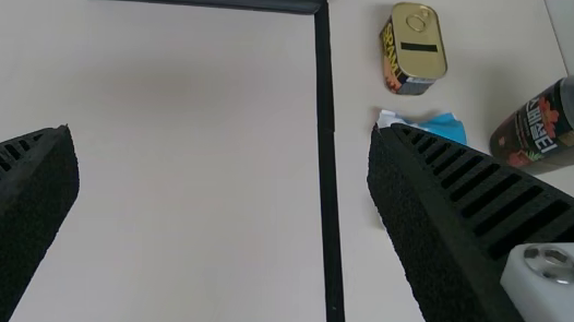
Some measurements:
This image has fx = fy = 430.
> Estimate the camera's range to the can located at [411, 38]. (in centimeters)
47.6 centimeters
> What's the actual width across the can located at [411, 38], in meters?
0.063 meters
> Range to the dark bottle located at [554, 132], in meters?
0.382 meters
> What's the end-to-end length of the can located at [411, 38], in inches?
4.1 inches
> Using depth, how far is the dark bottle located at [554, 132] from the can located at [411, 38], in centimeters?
16.7 centimeters
